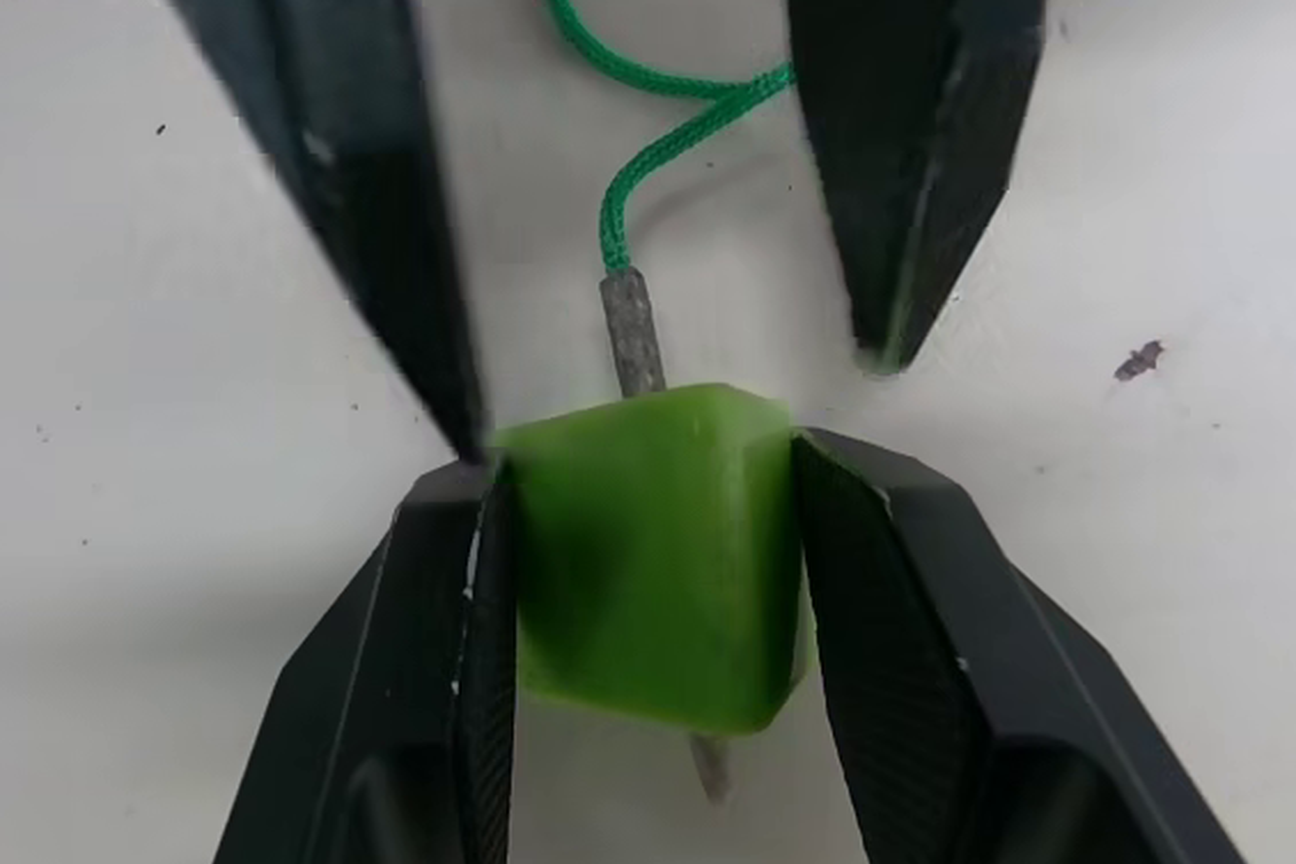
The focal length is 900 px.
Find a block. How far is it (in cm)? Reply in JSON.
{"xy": [657, 553], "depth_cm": 8.1}
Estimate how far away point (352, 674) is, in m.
0.063
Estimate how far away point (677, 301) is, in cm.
10.4
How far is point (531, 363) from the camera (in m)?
0.103
